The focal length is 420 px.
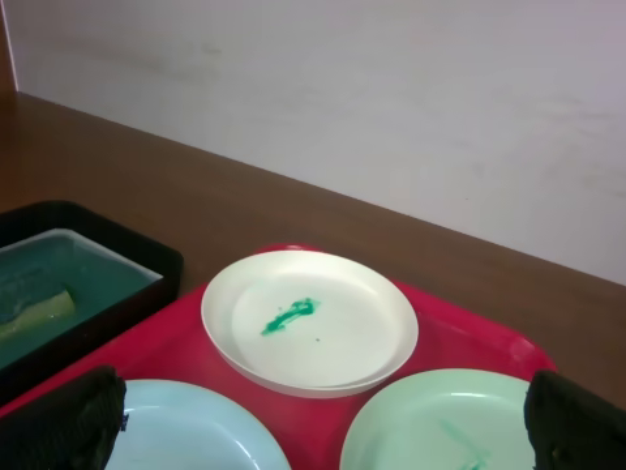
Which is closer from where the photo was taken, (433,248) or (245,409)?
(245,409)

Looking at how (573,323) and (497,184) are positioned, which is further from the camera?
(497,184)

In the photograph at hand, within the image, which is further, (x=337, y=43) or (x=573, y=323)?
(x=337, y=43)

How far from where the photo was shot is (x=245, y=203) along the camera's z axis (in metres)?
0.606

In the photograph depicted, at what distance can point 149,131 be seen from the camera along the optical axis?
82.9 cm

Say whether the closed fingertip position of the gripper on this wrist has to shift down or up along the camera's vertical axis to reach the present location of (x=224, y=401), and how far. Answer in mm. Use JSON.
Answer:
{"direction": "down", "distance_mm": 76}

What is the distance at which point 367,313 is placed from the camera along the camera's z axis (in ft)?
1.328

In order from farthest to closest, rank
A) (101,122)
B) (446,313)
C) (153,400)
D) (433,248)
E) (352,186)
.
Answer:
(101,122), (352,186), (433,248), (446,313), (153,400)

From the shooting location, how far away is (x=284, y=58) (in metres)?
0.648

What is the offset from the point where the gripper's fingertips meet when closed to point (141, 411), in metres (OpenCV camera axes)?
(-0.112, 0.079, 0.179)

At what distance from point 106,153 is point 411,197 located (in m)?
0.499

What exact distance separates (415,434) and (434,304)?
15.6 cm

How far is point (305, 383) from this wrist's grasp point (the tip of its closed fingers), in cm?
24.3

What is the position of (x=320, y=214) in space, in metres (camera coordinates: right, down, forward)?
(0.011, -0.029, 0.611)

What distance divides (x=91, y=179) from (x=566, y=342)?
626 millimetres

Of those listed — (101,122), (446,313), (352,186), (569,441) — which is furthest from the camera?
(101,122)

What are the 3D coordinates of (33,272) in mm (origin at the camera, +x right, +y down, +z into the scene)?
(-255, 34, 389)

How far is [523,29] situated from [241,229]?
0.420 m

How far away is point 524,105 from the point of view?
1.727 ft

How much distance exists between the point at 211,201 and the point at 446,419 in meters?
0.416

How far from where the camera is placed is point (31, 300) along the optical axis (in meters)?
0.344

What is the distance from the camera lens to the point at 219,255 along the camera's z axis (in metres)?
0.477

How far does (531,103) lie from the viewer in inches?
20.55

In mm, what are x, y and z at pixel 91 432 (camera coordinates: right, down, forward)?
(-44, 39, 84)

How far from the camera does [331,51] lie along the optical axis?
611mm

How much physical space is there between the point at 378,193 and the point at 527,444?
1.405ft

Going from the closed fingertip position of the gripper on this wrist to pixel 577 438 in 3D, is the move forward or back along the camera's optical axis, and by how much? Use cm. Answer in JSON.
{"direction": "back", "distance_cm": 2.0}
